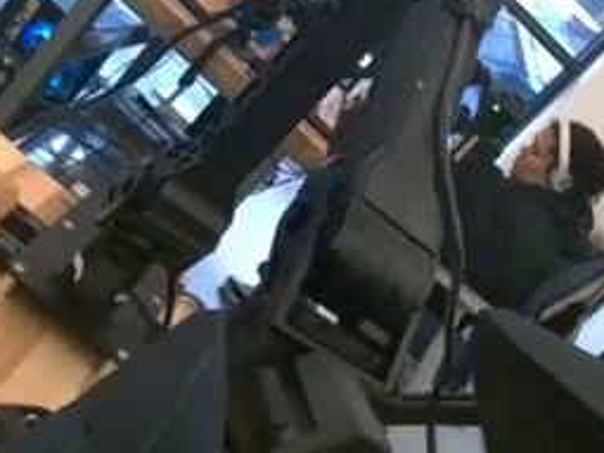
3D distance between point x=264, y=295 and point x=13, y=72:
227.2 cm.
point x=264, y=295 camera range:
35.9 cm.
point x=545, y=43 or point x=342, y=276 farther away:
Point x=545, y=43.
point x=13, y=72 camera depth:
238.5 cm.
